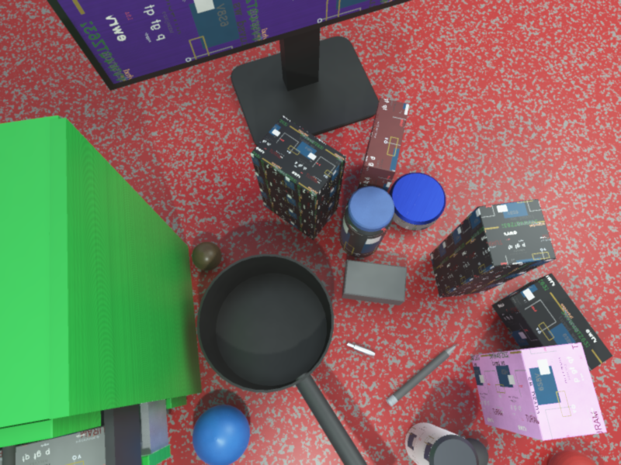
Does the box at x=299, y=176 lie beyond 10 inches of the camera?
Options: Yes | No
Yes
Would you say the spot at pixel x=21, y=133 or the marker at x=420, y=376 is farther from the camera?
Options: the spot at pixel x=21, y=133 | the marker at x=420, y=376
the marker at x=420, y=376
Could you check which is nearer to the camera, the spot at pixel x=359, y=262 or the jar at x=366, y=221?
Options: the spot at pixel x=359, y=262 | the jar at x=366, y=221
the jar at x=366, y=221
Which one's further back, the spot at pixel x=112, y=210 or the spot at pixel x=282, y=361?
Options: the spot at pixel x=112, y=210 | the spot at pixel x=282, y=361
the spot at pixel x=282, y=361
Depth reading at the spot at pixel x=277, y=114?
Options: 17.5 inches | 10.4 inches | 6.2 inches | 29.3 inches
29.3 inches
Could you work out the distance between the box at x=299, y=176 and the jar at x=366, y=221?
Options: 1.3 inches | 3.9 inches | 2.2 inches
3.9 inches
